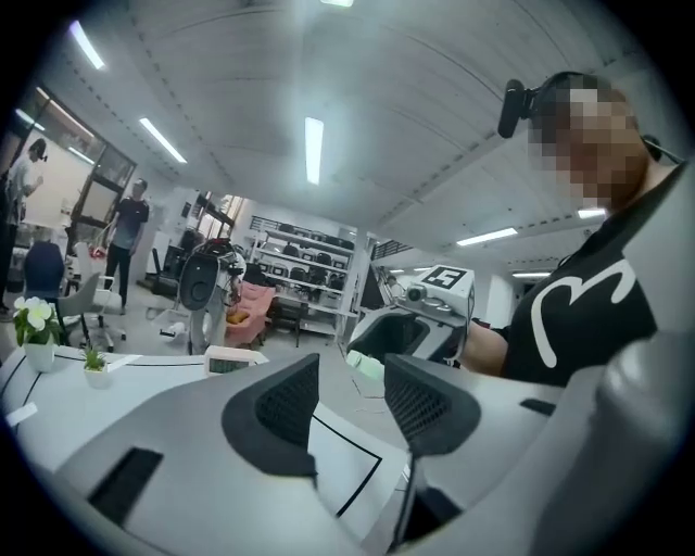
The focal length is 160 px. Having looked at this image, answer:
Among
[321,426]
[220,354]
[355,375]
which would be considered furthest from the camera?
[355,375]

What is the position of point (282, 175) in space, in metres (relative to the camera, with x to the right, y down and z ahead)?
(-1.247, -1.890, 2.631)

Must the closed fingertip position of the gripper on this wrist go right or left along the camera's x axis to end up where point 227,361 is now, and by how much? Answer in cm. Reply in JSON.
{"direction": "left", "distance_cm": 33.7}

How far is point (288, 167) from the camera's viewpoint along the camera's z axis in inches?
94.52

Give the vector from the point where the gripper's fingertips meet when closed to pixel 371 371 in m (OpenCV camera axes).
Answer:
(0.011, 0.030, 0.022)

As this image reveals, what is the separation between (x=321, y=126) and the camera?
47.82 inches

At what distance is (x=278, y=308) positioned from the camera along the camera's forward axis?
266.3 centimetres

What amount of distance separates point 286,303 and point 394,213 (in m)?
2.682

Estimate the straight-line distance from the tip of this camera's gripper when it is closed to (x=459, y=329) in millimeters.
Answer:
132

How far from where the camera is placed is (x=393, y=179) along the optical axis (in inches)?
89.34

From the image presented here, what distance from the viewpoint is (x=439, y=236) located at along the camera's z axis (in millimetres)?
3511

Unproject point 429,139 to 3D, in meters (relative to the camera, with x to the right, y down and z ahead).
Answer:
(0.889, -1.549, 1.413)

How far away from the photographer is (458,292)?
7.04 inches

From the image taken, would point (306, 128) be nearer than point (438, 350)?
No

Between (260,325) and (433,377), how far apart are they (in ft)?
7.337

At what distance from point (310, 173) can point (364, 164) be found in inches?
30.91

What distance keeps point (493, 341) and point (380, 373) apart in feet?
0.876

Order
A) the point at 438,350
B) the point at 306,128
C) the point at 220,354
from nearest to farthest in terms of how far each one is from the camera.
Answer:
1. the point at 438,350
2. the point at 220,354
3. the point at 306,128

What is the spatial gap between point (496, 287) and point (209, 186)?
740.5 centimetres

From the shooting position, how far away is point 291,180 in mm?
2759

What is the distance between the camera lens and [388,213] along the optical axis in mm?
3262

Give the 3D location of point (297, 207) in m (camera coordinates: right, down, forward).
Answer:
(-1.303, -1.700, 3.741)

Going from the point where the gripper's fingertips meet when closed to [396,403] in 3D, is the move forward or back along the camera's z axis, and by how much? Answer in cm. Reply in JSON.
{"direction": "back", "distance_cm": 3.1}

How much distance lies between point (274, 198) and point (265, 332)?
300.1cm

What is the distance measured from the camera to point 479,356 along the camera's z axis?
23.5 centimetres

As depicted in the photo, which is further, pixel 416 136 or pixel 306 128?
pixel 416 136
